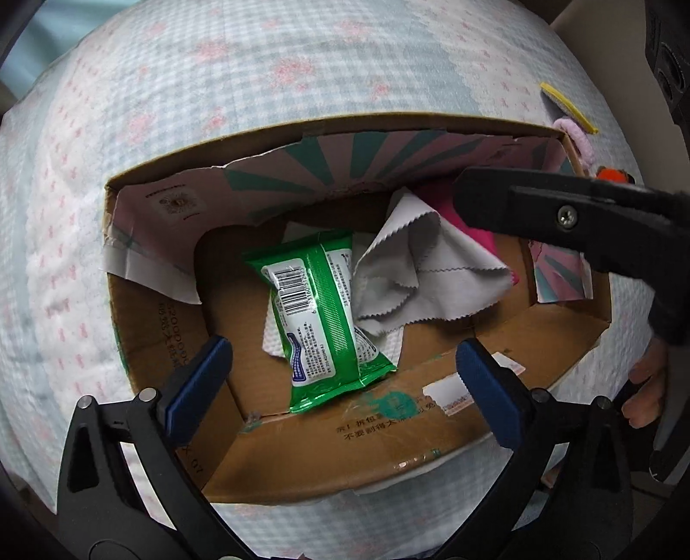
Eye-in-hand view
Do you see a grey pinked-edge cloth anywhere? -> Yes
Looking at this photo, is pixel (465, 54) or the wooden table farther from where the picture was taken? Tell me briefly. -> The camera can't see the wooden table from here.
